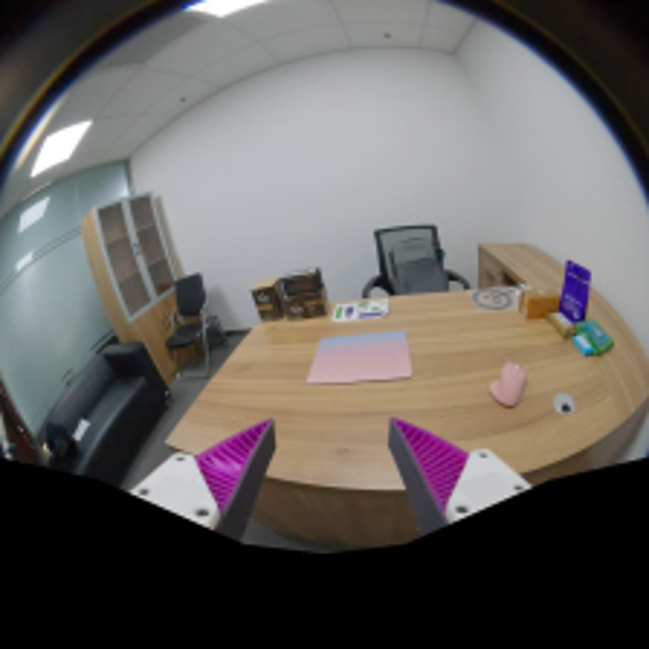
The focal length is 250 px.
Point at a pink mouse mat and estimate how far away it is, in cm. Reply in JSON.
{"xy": [360, 360], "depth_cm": 65.8}
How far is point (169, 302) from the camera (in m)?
2.218
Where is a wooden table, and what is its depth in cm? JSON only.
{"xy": [349, 421], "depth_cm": 48.7}
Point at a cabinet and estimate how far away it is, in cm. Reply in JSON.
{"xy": [131, 256], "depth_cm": 175.6}
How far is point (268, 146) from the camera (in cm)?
167.6
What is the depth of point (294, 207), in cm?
191.2
